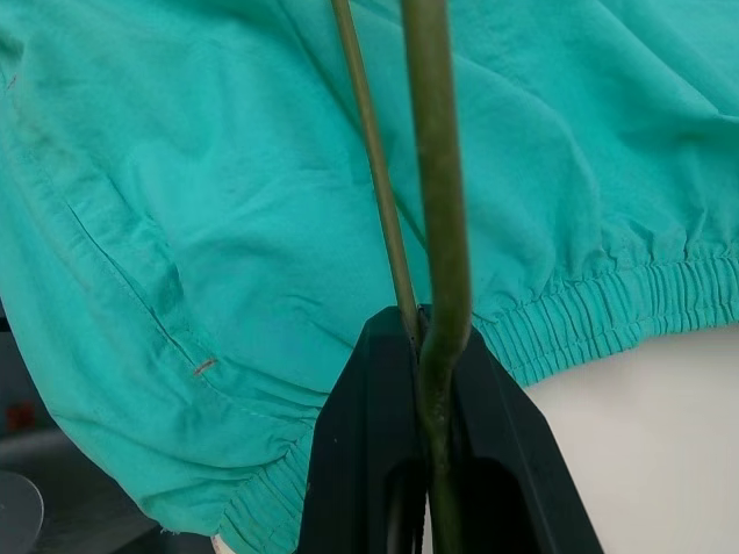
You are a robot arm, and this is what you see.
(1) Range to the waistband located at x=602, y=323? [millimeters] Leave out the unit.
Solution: 126
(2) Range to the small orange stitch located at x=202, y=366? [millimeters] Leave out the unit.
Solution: 133
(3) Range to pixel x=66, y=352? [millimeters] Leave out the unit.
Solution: 131
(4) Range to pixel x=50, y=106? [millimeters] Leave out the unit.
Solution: 137
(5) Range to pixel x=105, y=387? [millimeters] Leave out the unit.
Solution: 126
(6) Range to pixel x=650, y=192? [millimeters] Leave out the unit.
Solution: 140
